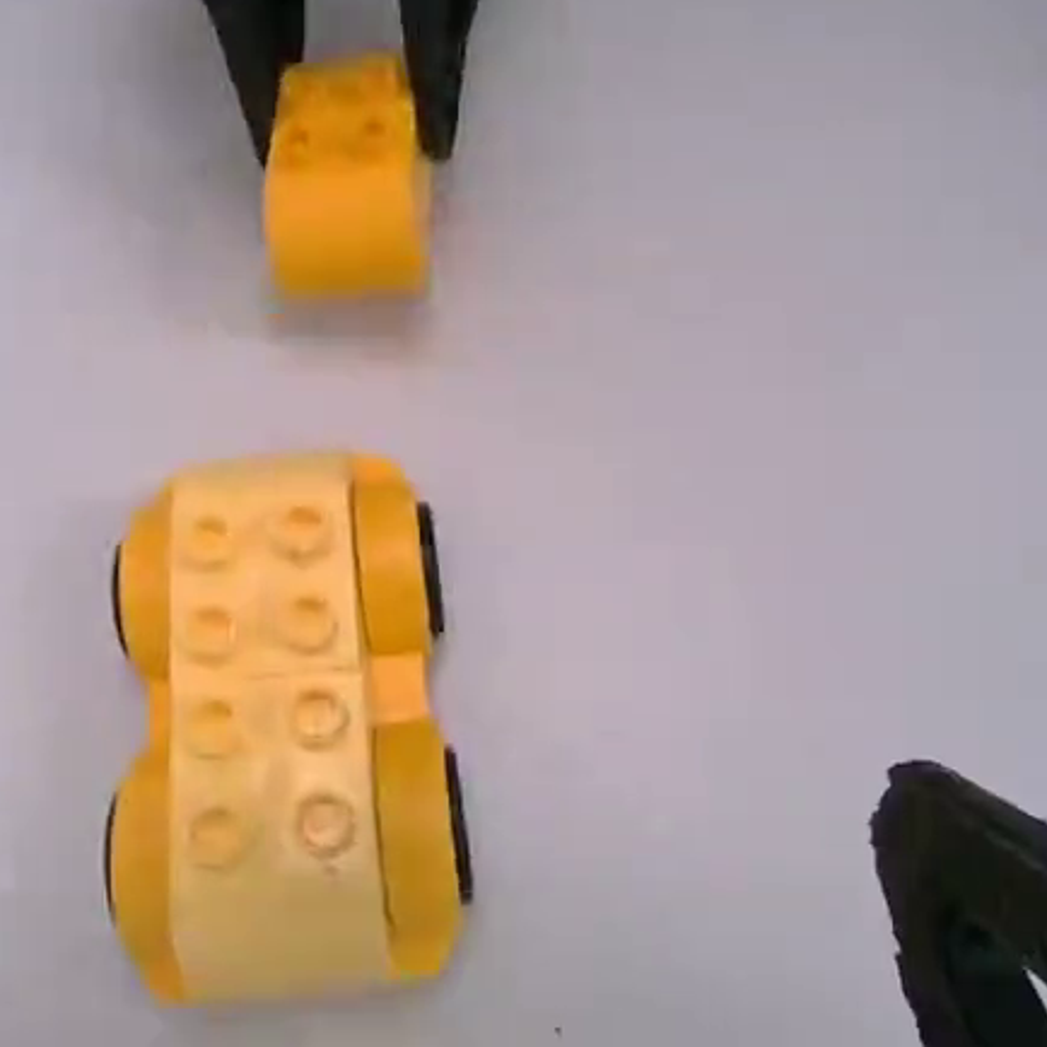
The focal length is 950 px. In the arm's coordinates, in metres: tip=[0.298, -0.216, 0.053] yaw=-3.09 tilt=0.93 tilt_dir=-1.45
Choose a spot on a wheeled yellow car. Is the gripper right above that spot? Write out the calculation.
Wheeled yellow car: pixel (276, 734)
Going straight down, the gripper lands at: (462, 867)
Offset right in the image ≈ -0.029 m
Offset up in the image ≈ 0.020 m
Image right, in the arm's axes = (cos(yaw), sin(yaw)) = (cos(-3.09), sin(-3.09)) = (-0.999, -0.052)
Image up, in the arm's axes = (-sin(yaw), cos(yaw)) = (0.052, -0.999)
Move = offset right * image right + offset up * image up = -0.029 * (-0.999, -0.052) + 0.020 * (0.052, -0.999) = (0.030, -0.018) m
New position = tip + move = (0.298, -0.216) + (0.030, -0.018) = (0.328, -0.234) m
Distance to move = sqrt(0.030^2 + (-0.018)^2) = 0.035 m
Lined up (within 0.02 m)? 0.035 >= 0.02, so no
